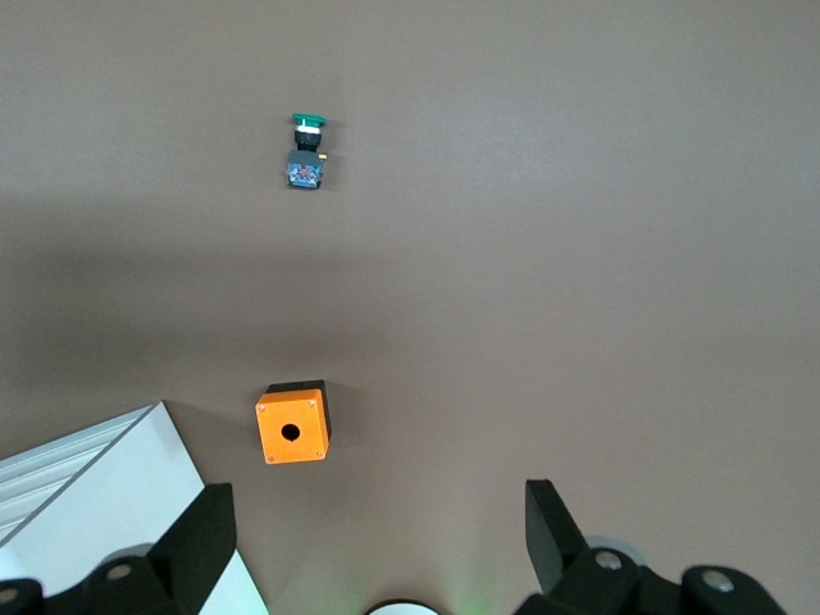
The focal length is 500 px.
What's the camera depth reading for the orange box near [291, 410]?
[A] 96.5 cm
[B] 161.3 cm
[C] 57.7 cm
C
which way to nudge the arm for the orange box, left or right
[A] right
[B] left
B
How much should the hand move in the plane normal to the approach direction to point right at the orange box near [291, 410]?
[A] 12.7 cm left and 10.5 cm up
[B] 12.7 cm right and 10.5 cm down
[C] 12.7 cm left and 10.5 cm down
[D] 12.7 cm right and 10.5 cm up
C
